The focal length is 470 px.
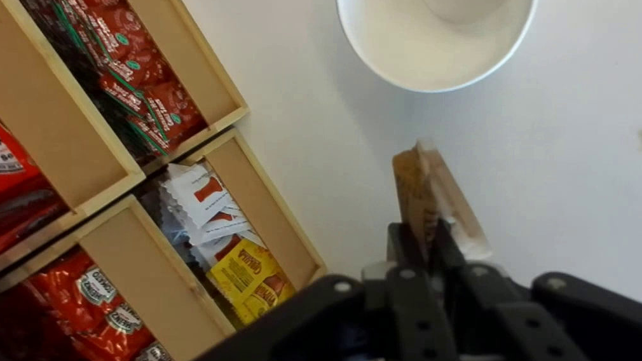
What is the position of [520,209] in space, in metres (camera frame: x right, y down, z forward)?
(0.153, 0.022, 0.353)

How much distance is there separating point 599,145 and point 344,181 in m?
0.196

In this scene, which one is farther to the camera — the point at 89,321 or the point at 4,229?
the point at 89,321

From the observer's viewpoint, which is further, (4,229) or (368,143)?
(368,143)

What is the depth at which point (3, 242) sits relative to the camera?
0.270 metres

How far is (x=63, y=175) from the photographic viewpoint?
10.83 inches

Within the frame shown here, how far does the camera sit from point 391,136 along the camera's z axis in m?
0.371

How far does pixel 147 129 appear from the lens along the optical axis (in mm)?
369

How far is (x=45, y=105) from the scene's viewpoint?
0.922ft

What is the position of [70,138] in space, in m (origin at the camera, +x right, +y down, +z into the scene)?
(-0.150, -0.025, 0.286)

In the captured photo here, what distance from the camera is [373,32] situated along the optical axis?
9.60 inches

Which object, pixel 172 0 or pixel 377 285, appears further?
pixel 172 0

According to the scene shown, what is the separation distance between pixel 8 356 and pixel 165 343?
15.4 centimetres

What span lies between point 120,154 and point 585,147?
30.9cm

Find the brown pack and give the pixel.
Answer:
[415,184]

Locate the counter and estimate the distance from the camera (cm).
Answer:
[594, 216], 33.2 cm

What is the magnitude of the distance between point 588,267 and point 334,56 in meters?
0.255

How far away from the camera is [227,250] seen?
0.407 meters

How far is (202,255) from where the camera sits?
394mm
